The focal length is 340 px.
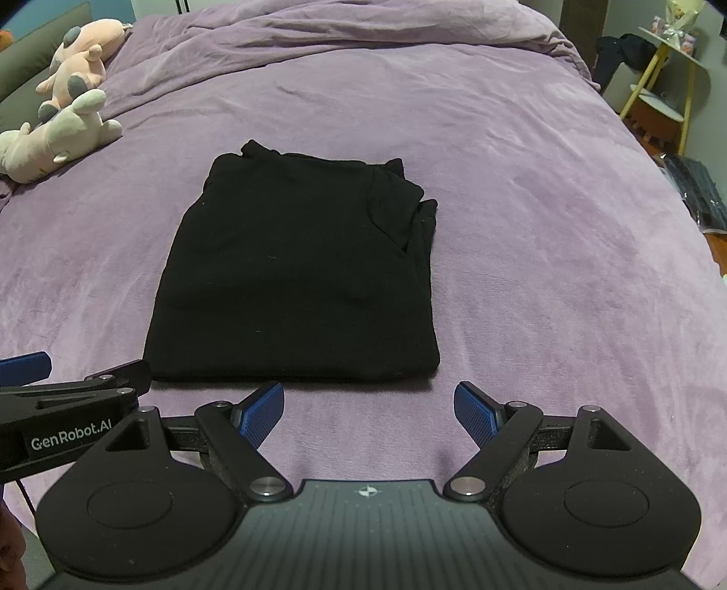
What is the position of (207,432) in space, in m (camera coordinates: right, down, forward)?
(-0.040, 0.031, 0.074)

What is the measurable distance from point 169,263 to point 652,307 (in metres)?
0.45

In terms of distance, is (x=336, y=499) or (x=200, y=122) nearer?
(x=336, y=499)

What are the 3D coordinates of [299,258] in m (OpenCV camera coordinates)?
(-0.052, -0.038, 0.251)

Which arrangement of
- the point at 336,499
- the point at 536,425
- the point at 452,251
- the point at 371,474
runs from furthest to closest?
the point at 452,251, the point at 371,474, the point at 536,425, the point at 336,499

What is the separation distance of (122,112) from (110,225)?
0.59 metres

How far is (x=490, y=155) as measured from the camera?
36.3cm

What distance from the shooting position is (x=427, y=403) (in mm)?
212

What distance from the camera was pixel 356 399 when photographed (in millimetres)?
217

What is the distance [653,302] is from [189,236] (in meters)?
0.44

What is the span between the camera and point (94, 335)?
0.26 m

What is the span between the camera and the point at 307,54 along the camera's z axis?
0.65 meters

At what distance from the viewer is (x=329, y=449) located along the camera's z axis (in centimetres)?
20.1

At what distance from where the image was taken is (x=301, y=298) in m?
0.23

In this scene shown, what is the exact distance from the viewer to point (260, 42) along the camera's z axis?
2.043 feet

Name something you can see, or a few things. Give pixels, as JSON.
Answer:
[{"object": "yellow-legged side table", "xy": [656, 103]}]

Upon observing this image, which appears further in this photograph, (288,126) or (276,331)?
(288,126)

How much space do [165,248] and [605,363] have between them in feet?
1.39
